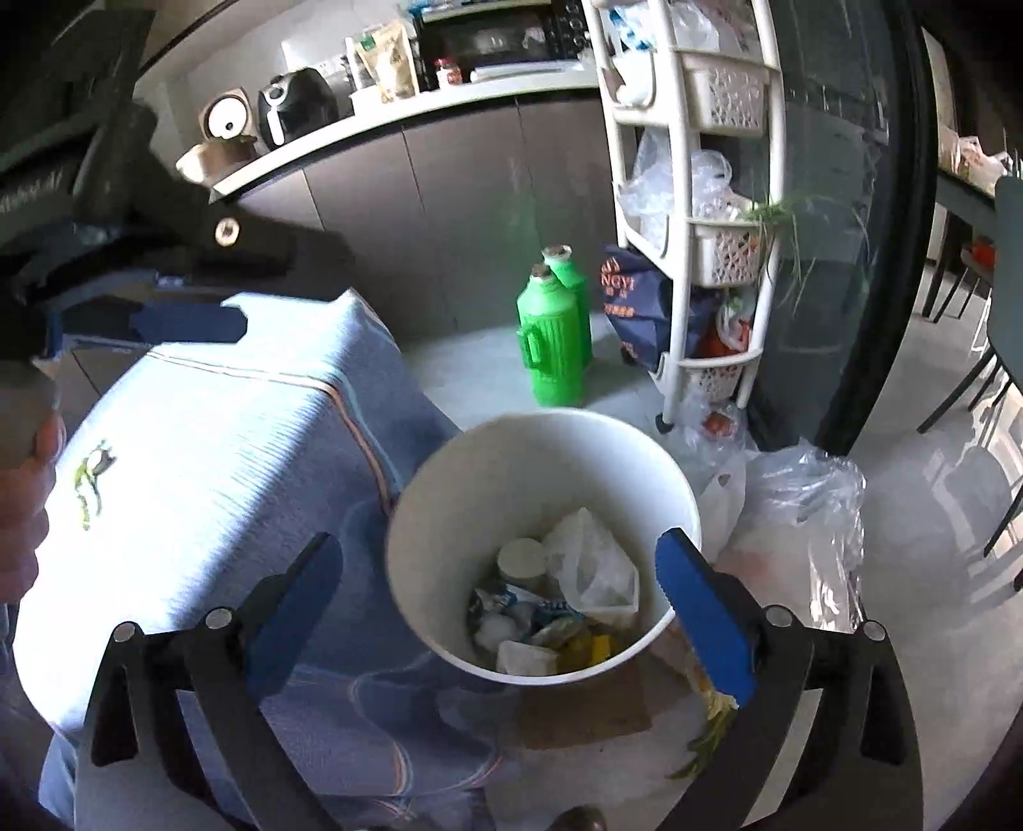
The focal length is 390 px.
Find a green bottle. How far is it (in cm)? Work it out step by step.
Pixel: (548, 335)
Edge pixels: (518, 338), (579, 332)
Size in pixels = √((579 − 518)² + (338 − 332)²) = 61 px
True size ≈ 13.7 cm
Distance from the camera = focal length × true size / size in pixels = 390 × 13.7 / 61 = 87.6 cm
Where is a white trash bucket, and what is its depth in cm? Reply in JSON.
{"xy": [509, 477], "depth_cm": 33.3}
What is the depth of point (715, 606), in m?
0.073
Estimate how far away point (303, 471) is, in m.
0.181
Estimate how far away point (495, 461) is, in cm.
31.7
